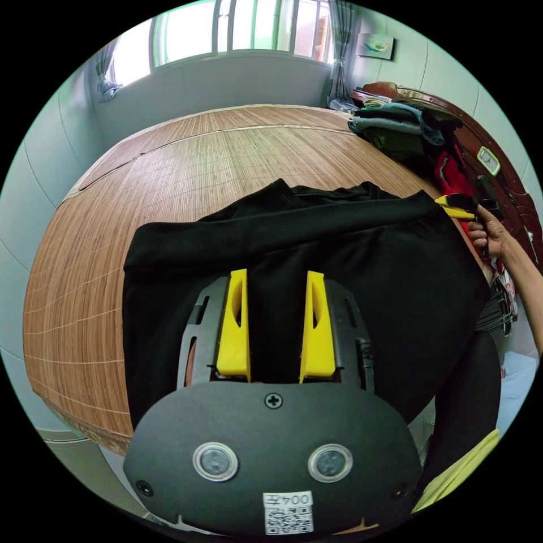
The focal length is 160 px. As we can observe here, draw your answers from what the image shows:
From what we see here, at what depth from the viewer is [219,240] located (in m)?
0.183

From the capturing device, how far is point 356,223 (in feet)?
0.657

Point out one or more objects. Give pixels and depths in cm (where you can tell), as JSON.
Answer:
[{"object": "red garment", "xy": [449, 173]}, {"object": "black long sleeve", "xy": [339, 254], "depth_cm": 18.8}, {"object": "wooden headboard", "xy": [498, 164]}, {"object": "bamboo mat", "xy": [198, 158], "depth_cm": 34.4}]

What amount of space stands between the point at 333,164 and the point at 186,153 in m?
0.444

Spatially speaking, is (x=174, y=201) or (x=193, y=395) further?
(x=174, y=201)

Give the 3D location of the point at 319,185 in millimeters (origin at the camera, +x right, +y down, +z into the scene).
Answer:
(96, -194, 300)

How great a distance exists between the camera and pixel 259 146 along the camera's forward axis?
15.06 inches

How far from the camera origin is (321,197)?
26.5 centimetres

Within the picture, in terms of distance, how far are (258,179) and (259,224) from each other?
0.171m

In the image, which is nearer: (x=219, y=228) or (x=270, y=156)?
(x=219, y=228)

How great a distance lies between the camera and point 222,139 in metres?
0.411

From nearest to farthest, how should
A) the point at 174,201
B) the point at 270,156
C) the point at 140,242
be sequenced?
the point at 140,242 < the point at 174,201 < the point at 270,156

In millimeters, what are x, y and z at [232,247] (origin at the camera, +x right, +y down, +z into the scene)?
(-49, -35, 182)

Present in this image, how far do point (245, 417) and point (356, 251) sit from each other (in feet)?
0.657

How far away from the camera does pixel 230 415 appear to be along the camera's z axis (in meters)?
0.041

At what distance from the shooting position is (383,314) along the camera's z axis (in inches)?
6.01

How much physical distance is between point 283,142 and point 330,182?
0.253m

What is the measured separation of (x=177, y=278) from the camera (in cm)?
16.8
